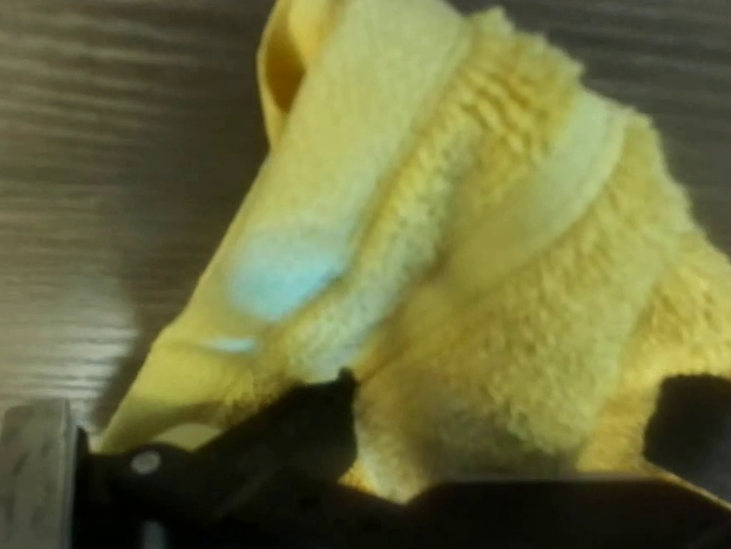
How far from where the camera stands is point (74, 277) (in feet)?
0.40

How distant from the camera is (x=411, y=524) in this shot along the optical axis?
0.260ft

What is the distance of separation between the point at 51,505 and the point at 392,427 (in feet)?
0.21

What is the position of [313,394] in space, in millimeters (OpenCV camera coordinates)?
(-10, 23, 120)

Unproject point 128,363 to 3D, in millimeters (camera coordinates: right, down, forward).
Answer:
(-51, 19, 134)

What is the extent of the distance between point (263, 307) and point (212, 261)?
0.043ft

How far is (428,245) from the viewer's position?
0.11 metres

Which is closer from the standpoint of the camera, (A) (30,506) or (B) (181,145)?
(A) (30,506)

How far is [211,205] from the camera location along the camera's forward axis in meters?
0.12

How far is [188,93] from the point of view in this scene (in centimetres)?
10.5

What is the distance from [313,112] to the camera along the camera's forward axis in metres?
0.10

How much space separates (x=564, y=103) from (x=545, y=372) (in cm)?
4.9

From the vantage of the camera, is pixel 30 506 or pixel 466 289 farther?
pixel 466 289

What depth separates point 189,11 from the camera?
99 mm

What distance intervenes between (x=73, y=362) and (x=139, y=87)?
0.06 m

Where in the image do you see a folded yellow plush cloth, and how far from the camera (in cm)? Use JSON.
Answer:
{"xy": [493, 244], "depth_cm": 11.3}

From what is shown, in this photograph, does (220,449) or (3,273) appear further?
(3,273)

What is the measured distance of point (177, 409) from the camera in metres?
0.12
